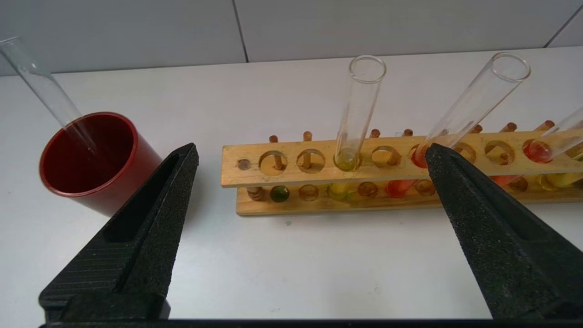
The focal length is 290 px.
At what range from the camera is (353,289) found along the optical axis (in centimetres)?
27.2

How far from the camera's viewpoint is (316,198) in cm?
30.4

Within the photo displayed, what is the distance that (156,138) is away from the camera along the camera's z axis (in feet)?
1.20

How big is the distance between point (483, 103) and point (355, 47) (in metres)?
0.26

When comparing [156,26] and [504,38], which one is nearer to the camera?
[156,26]

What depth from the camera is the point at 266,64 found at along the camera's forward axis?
0.41 meters

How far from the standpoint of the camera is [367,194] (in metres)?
0.30

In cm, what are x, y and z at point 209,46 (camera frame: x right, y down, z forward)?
(-10.4, -15.3, 38.7)

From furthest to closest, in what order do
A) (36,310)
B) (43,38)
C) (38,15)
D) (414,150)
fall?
1. (43,38)
2. (38,15)
3. (36,310)
4. (414,150)

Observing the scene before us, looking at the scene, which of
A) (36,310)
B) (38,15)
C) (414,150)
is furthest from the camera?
(38,15)

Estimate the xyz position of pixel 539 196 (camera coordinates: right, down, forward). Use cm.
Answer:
(25.5, 3.5, 29.5)

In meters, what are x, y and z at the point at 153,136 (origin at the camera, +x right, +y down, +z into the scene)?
(-0.169, -0.032, 0.366)

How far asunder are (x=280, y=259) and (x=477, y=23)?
0.37 m

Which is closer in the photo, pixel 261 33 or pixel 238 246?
pixel 238 246

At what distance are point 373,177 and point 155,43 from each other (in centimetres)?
32.9

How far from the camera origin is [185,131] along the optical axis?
1.203ft

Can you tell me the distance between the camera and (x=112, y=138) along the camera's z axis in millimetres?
289

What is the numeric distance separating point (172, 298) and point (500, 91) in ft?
1.00

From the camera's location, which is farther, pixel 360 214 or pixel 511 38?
pixel 511 38

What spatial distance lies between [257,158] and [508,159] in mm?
202

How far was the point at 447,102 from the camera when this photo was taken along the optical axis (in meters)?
0.37

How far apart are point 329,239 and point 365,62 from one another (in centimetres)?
19.6

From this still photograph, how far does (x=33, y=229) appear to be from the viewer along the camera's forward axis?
314 millimetres
